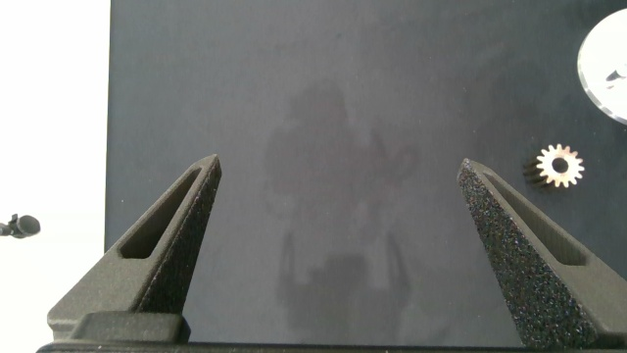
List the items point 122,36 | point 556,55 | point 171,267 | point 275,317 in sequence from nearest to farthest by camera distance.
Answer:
point 171,267, point 275,317, point 556,55, point 122,36

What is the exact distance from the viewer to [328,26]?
38.0 centimetres

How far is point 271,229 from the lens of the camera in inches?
13.25

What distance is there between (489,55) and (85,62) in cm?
48.6

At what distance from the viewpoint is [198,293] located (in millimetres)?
329

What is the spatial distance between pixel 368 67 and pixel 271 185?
0.175 metres

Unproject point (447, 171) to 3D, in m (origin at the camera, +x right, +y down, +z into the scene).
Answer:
(0.141, -0.005, 0.333)

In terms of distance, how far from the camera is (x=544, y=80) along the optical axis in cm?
34.5

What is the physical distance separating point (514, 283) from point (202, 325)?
0.313 metres

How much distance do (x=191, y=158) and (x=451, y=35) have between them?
12.97 inches

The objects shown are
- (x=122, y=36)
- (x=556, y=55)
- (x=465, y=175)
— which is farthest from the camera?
(x=122, y=36)

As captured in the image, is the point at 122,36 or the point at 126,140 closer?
the point at 126,140

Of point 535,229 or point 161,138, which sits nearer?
point 535,229

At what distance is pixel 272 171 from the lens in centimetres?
34.9

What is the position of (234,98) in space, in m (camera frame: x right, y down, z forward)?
(-0.092, -0.090, 0.370)

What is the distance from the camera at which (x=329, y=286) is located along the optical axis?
0.320 m

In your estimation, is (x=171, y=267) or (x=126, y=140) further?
(x=126, y=140)

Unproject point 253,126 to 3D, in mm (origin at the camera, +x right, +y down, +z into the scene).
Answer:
(-68, -57, 362)

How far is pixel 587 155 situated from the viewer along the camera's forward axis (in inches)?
12.75

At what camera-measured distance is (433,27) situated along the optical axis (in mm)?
369

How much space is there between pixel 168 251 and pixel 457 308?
307mm

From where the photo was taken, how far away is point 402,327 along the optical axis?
0.306m

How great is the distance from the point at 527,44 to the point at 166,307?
432 millimetres
